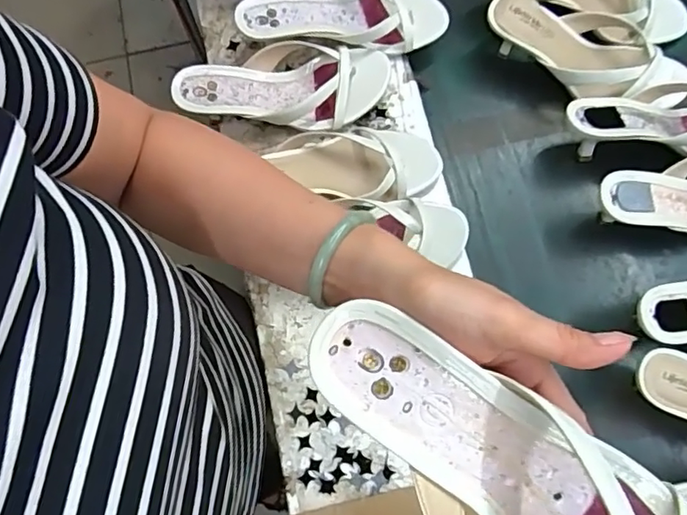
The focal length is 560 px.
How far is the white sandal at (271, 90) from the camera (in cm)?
61.1
